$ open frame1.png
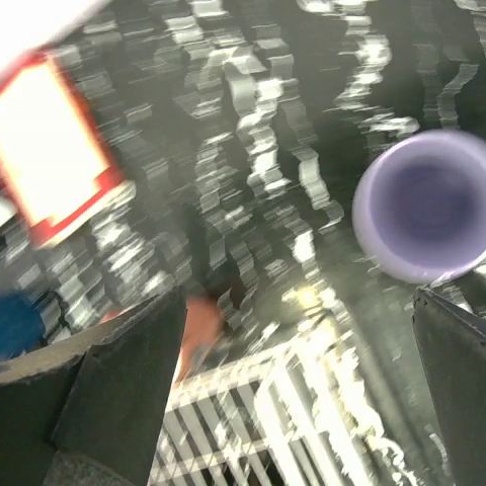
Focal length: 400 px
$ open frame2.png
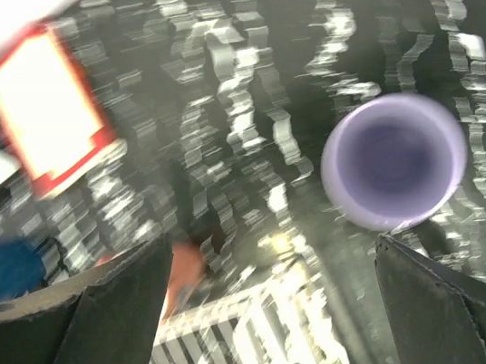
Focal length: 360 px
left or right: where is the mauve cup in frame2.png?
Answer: Right.
